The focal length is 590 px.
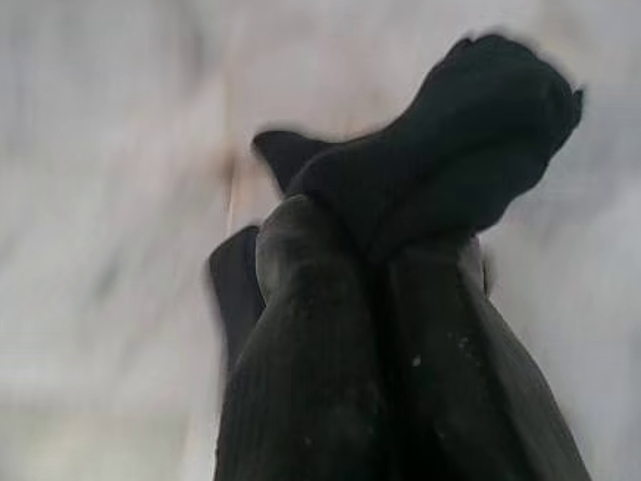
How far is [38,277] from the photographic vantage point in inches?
30.76

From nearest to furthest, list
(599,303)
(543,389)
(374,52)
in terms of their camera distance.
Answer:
(543,389), (599,303), (374,52)

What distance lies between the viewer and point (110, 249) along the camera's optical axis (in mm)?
768

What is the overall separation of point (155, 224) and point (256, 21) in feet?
1.03

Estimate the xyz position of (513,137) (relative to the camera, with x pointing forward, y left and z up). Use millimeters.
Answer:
(97, -32, 17)

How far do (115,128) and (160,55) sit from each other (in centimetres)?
12.2

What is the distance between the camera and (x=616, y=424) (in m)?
0.64

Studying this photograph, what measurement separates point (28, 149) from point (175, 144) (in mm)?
218

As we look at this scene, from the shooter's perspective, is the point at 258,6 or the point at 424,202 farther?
the point at 258,6

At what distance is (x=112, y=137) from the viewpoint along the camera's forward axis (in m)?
0.79

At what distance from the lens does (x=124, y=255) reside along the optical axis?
0.76 m

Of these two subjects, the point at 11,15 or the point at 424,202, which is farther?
the point at 11,15

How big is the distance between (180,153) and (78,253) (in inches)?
7.44

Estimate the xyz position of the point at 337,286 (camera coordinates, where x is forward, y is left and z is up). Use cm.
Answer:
(6.7, -0.2, -0.5)

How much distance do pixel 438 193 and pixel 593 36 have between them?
811 millimetres

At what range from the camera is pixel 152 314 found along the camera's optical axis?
0.74 meters

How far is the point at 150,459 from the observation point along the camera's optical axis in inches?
27.53

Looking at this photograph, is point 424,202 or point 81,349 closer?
point 424,202

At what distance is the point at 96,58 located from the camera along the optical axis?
2.679 ft

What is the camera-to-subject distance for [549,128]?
0.10 metres

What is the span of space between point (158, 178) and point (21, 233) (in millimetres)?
208

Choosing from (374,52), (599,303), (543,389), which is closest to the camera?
(543,389)

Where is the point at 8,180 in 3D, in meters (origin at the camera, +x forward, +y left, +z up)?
(0.806, 0.436, 0.084)
